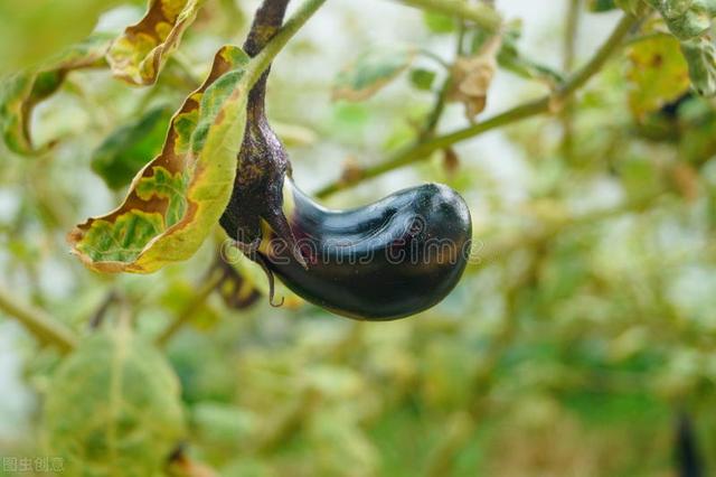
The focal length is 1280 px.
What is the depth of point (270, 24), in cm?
58.9
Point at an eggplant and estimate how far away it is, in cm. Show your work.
Pixel: (375, 252)
Opposite edges: (265, 261), (469, 243)
Apparent size = sqrt((469 - 265)^2 + (261 - 243)^2) = 205 px
Real size ≈ 9.8 cm
Depth = focal length * real size / apparent size = 1280 * 9.8 / 205 = 61.2 cm
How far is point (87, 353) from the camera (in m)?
0.86
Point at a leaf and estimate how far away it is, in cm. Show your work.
Pixel: (176, 180)
Opposite edges: (115, 270), (247, 57)
Apparent size = sqrt((247 - 115)^2 + (270 - 57)^2) = 251 px
Real size ≈ 11.2 cm
Depth = focal length * real size / apparent size = 1280 * 11.2 / 251 = 57.1 cm
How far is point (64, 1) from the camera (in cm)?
42.4
